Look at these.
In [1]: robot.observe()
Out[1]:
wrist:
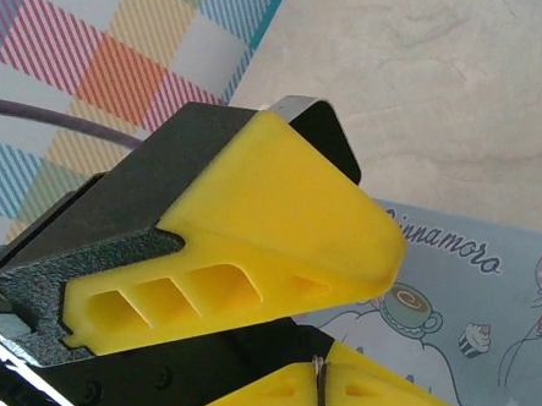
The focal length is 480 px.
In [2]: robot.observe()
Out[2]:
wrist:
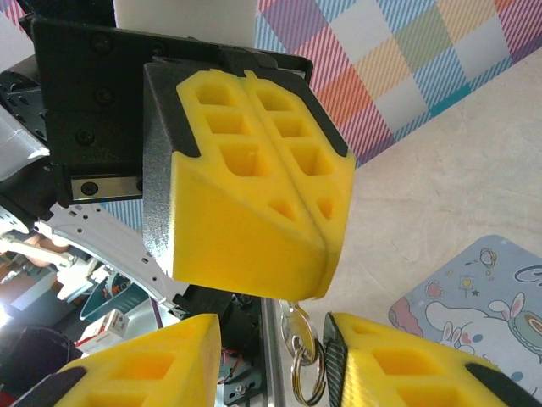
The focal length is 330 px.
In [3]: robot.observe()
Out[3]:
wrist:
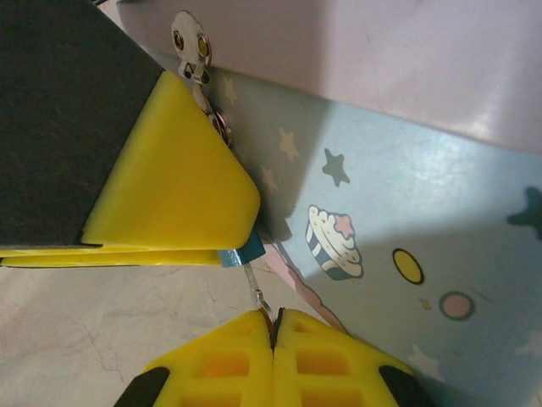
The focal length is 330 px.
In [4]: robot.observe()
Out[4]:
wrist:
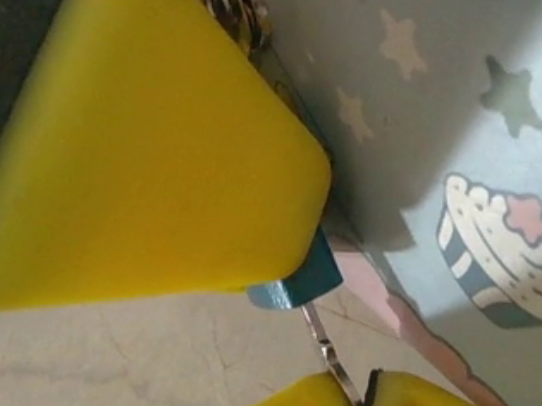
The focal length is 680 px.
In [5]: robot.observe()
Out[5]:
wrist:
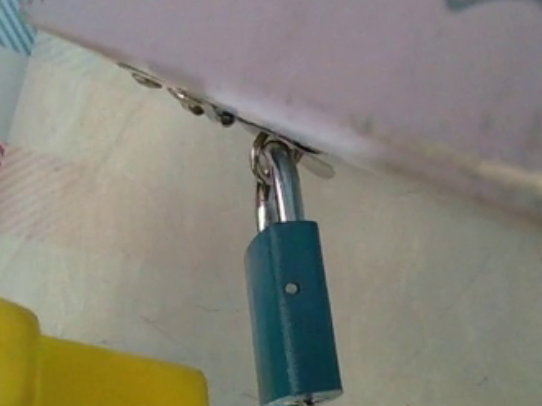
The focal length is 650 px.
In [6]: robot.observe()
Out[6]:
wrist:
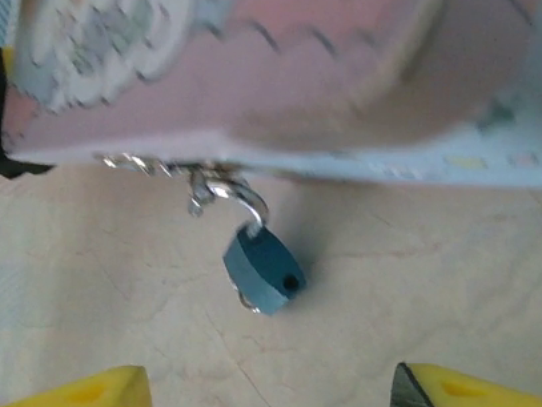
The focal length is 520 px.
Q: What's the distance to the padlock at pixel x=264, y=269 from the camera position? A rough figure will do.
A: ~0.15 meters
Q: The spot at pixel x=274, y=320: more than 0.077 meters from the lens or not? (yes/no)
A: yes
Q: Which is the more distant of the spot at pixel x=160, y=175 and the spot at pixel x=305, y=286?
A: the spot at pixel x=160, y=175
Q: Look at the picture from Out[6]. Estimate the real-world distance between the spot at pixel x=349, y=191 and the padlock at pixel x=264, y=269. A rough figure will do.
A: ~0.03 meters
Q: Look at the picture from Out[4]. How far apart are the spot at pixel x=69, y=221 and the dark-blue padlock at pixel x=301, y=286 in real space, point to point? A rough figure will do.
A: ~0.04 meters
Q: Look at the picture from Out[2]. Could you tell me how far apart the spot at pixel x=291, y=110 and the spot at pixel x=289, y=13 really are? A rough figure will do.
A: ~0.58 meters
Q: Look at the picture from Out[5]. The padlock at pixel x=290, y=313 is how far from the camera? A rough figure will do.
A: ~0.09 meters
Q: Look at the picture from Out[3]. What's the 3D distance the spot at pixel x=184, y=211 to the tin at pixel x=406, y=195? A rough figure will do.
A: ~0.04 meters
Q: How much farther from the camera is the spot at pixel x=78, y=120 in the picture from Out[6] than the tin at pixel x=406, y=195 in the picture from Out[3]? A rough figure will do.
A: 0.07 meters
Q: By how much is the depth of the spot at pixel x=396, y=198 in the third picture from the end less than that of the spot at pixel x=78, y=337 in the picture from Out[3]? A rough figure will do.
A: 0.17 meters
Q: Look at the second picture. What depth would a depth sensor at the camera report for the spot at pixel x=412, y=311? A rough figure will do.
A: ~0.31 meters
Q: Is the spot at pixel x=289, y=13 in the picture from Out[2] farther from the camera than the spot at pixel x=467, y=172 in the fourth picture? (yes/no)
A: yes
